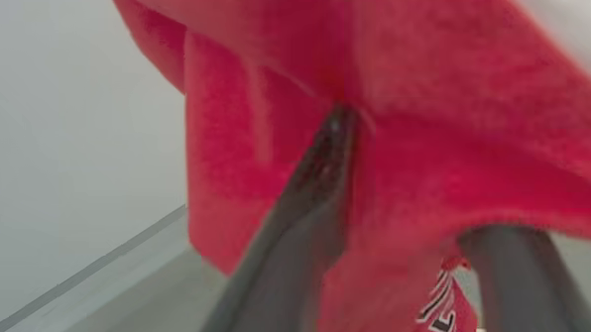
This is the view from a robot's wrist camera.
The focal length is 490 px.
Q: Find the distance between the surface at column 153, row 104 and the camera.
A: Approximately 70.0cm.
Q: Looking at this photo, is the surface at column 99, row 31 or the surface at column 145, row 201 farther from where the picture was taken?
A: The surface at column 145, row 201 is further.
Q: Of the surface at column 134, row 202 and the surface at column 42, row 12, is the latter farther from the camera? Return a boolean.
A: false
Q: I want to know how far the surface at column 71, row 18 is from the camera.
A: Its depth is about 59.7cm.
Q: How far is the surface at column 60, row 85 from where the picture was taken?
A: Around 63.3cm.
Q: Between the surface at column 153, row 104 and the surface at column 99, row 31, what's the distance?
A: Straight line: 11.9cm.
